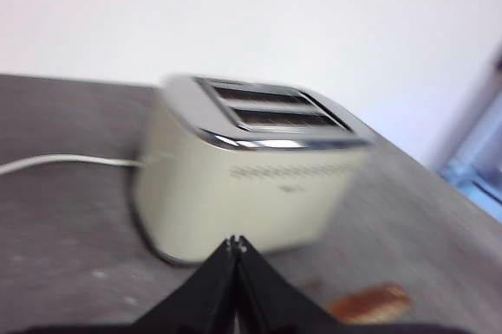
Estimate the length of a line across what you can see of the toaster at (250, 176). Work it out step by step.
Actual size ≈ 23.8 cm
Opposite edges: (145, 164), (346, 187)
Size in pixels = √((346 − 145)² + (187 − 164)²) = 202 px
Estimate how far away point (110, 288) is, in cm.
39.8
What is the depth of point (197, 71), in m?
0.90
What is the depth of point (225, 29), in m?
0.87
